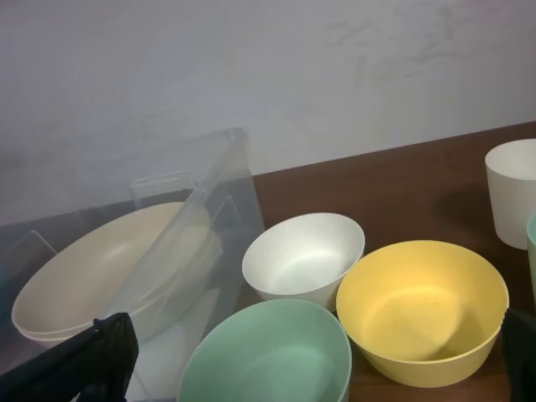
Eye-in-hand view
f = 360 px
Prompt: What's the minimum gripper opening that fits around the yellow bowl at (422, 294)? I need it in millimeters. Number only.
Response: 117

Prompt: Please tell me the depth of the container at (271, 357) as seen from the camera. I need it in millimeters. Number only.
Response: 296

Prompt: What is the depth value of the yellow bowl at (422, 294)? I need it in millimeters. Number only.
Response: 317

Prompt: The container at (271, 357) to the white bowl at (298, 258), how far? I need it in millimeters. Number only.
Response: 125

